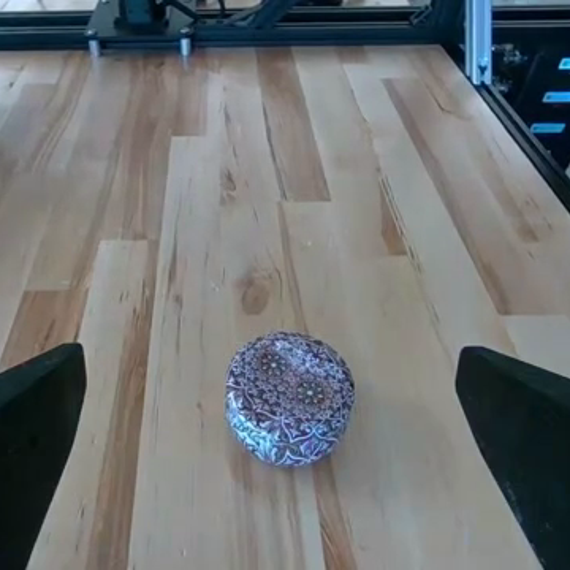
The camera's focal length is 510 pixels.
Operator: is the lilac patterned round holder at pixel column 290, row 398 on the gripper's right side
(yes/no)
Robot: yes
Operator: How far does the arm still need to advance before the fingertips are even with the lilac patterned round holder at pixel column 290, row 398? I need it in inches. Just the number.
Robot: 4.4
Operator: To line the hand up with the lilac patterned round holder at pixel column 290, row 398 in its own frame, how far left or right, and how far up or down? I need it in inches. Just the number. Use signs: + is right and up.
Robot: 0.8, -2.9
